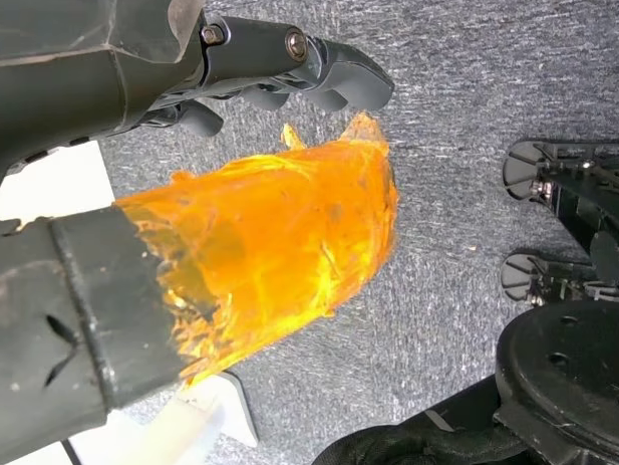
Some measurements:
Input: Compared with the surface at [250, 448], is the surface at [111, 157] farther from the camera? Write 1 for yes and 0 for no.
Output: 0
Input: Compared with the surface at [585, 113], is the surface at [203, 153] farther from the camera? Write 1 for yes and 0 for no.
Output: 1
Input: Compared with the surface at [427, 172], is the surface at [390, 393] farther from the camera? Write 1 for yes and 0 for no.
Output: 1
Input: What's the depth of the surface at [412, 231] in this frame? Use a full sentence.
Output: Looking through the camera, the surface at [412, 231] is about 91.0 cm away.
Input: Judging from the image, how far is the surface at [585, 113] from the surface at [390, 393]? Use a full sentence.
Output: The straight-line distance between the surface at [585, 113] and the surface at [390, 393] is 79.7 cm.
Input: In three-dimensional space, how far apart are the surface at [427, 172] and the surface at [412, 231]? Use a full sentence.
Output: The straight-line distance between the surface at [427, 172] and the surface at [412, 231] is 13.2 cm.
